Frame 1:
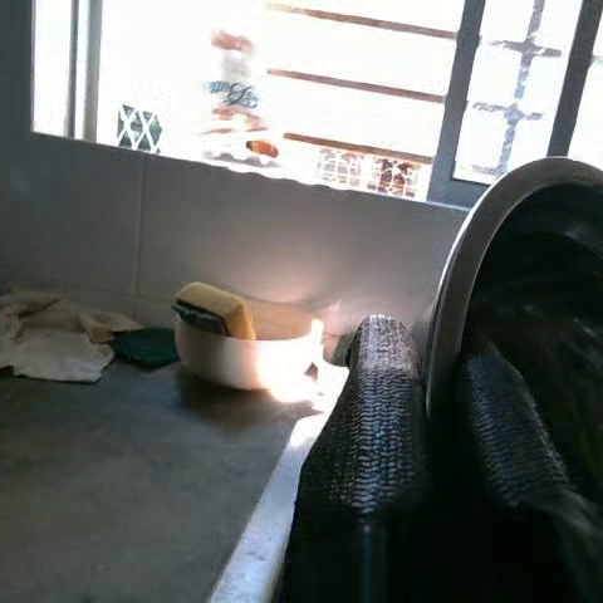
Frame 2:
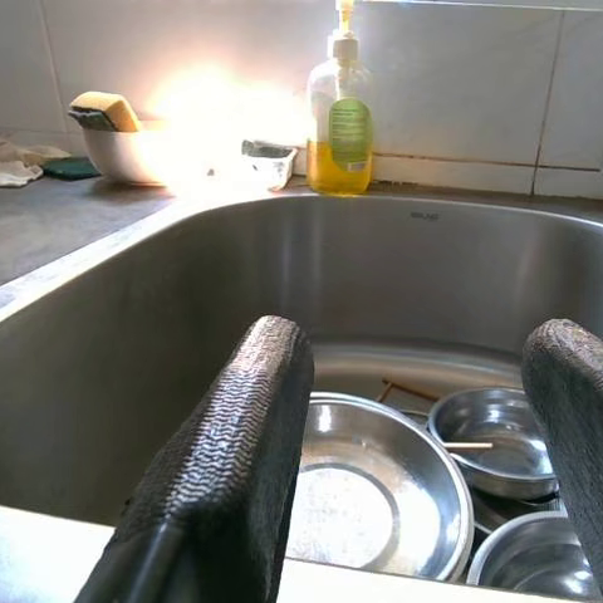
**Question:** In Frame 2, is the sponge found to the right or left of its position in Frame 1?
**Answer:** Left.

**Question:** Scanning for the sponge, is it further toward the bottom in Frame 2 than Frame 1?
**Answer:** No.

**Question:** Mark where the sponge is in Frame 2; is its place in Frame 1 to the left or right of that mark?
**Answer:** Right.

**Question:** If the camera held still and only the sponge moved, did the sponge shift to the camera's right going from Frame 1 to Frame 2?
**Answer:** No.

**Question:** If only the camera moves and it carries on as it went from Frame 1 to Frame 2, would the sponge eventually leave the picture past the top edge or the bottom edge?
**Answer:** The top edge.

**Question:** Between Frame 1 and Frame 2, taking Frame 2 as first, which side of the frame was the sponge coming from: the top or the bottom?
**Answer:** The top.

